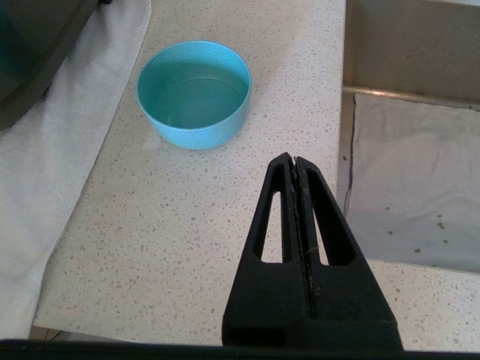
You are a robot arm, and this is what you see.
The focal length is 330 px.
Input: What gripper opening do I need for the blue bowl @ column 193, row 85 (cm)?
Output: That'd be about 11 centimeters.
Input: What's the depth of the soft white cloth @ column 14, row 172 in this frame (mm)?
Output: It's roughly 322 millimeters from the lens.
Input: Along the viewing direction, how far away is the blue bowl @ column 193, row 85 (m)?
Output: Roughly 0.35 meters.
